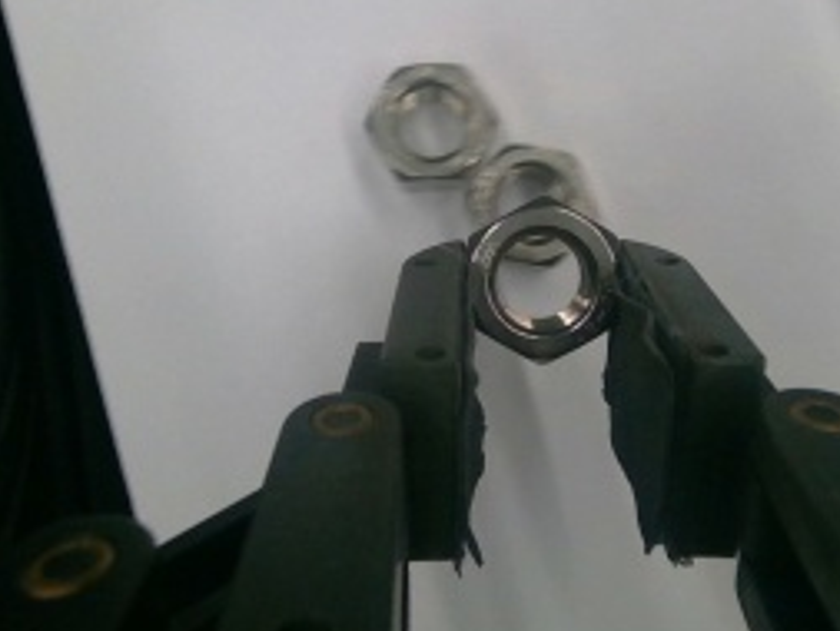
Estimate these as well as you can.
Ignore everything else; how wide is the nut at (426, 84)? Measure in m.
0.020 metres.
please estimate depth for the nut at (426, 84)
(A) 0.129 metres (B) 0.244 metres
A
